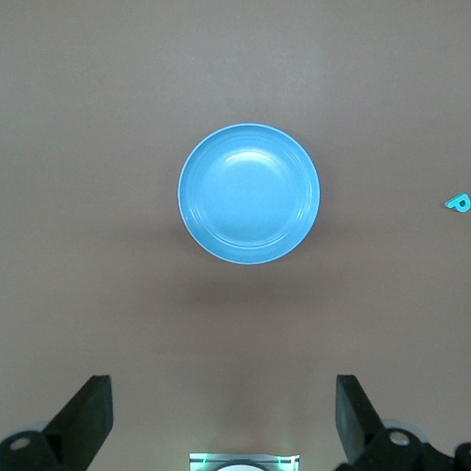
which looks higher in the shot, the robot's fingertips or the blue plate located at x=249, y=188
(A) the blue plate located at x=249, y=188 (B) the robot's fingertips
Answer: A
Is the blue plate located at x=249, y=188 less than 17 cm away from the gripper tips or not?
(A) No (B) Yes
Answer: A
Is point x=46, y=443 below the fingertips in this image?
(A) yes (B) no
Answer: A
